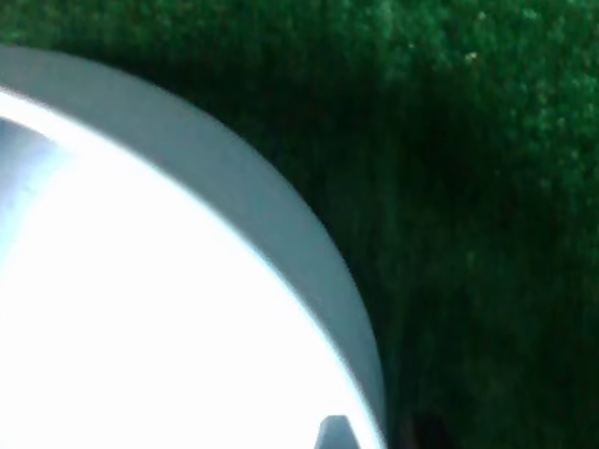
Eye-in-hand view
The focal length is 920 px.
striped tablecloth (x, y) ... Striped tablecloth not found.
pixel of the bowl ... (89, 337)
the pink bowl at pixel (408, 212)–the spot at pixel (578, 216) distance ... Not in view.
